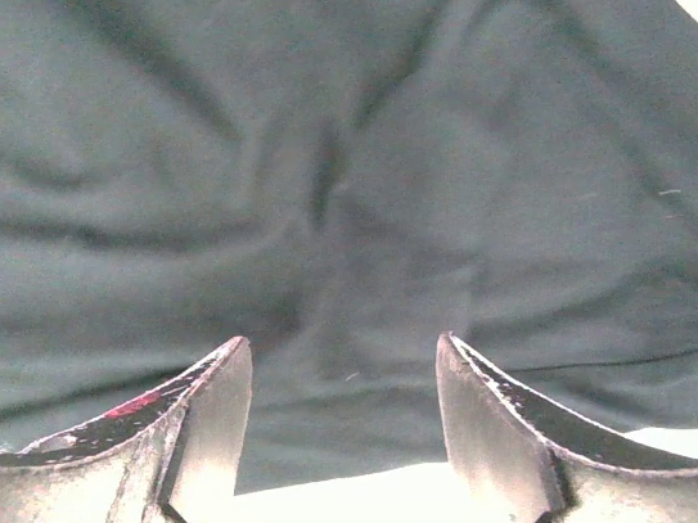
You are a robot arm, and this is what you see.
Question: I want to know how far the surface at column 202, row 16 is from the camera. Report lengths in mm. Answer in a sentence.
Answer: The depth of the surface at column 202, row 16 is 212 mm.

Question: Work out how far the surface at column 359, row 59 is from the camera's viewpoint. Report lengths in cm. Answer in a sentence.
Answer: Along the camera's viewing axis, the surface at column 359, row 59 is 20.4 cm out.

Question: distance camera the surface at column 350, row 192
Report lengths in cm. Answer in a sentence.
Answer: Along the camera's viewing axis, the surface at column 350, row 192 is 21.9 cm out.

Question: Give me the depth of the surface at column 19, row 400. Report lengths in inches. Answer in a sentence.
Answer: The camera is separated from the surface at column 19, row 400 by 11.7 in.

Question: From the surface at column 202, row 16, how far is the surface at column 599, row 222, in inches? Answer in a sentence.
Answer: As the crow flies, the surface at column 202, row 16 to the surface at column 599, row 222 is 7.4 in.

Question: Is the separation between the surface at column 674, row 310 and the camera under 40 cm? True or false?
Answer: true

